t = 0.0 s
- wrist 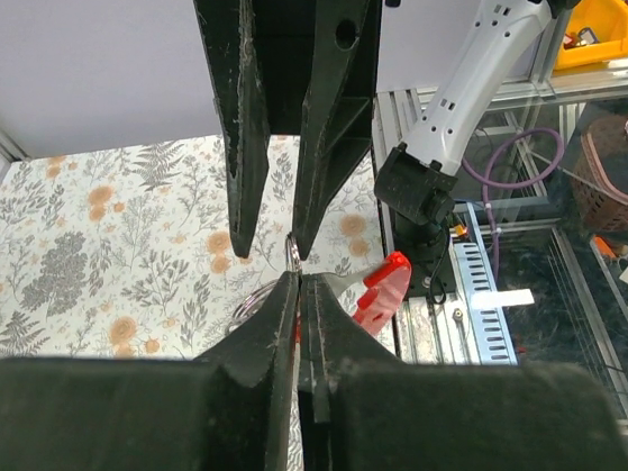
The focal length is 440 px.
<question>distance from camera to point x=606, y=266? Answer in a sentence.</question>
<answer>I'd estimate 549 mm.</answer>
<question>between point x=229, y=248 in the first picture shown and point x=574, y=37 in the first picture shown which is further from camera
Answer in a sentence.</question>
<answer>Point x=574, y=37 in the first picture shown sits farther back.</answer>
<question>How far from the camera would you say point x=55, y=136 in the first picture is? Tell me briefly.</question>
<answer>862 mm or so.</answer>
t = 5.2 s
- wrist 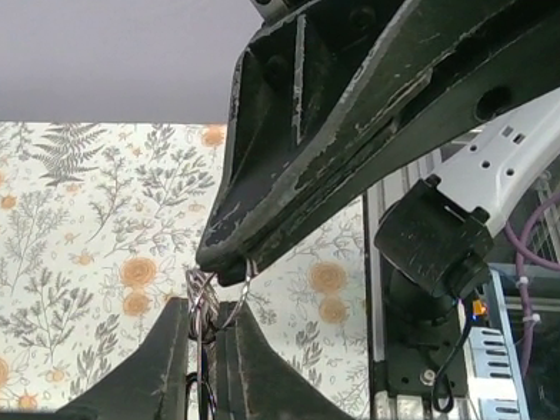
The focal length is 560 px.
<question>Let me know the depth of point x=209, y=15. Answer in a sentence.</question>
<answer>Its depth is about 692 mm.</answer>
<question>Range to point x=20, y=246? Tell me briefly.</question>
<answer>Somewhere near 612 mm.</answer>
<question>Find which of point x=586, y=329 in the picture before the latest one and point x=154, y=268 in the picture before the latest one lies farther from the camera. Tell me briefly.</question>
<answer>Point x=154, y=268 in the picture before the latest one.</answer>
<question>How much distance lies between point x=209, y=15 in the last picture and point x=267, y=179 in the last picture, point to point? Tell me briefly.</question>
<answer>Estimated: 605 mm.</answer>
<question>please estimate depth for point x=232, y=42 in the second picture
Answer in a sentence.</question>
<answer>The depth is 720 mm.</answer>
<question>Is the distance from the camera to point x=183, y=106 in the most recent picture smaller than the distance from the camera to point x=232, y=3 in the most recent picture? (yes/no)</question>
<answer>No</answer>
